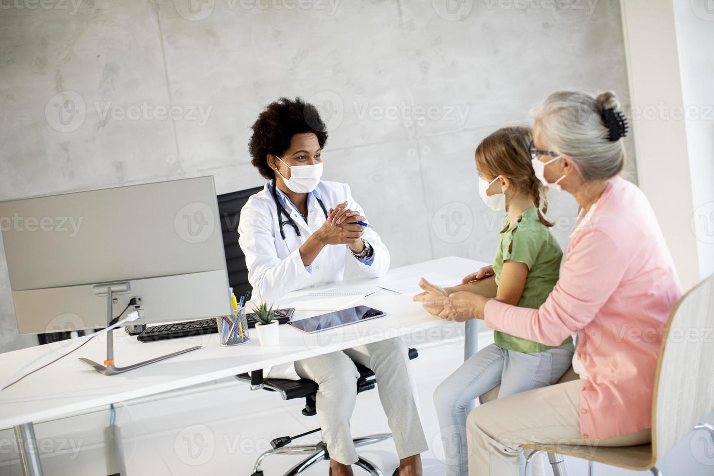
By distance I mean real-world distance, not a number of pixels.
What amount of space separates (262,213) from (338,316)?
2.64ft

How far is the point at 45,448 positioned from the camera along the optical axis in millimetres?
3471

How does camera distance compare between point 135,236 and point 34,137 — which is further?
point 34,137

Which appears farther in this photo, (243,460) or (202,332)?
(243,460)

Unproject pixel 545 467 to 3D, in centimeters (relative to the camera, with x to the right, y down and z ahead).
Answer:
(78, 94, 251)

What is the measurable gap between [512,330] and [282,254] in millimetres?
1261

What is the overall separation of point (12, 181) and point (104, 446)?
5.25ft

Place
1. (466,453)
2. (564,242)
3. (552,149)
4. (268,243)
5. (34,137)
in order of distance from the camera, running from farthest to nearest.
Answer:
(564,242), (34,137), (268,243), (466,453), (552,149)

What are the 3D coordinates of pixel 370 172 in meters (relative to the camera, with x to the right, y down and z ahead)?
(0.08, -0.41, 3.88)

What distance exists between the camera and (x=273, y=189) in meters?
2.80

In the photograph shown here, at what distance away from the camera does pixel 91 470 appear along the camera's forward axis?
3.06 metres

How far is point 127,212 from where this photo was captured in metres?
1.80

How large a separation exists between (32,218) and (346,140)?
227 cm

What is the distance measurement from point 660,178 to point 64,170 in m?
3.65

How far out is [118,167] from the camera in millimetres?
3615

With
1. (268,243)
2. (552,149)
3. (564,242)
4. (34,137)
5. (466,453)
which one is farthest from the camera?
(564,242)

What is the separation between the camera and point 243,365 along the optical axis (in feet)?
5.50

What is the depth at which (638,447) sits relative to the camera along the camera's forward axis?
1522mm

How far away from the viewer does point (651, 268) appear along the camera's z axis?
1.51 meters

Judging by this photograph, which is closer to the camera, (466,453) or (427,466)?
(466,453)

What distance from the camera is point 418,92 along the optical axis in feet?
12.8

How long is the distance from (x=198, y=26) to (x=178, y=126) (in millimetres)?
592

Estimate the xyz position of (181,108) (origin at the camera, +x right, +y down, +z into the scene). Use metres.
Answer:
(-1.04, -0.77, 3.64)
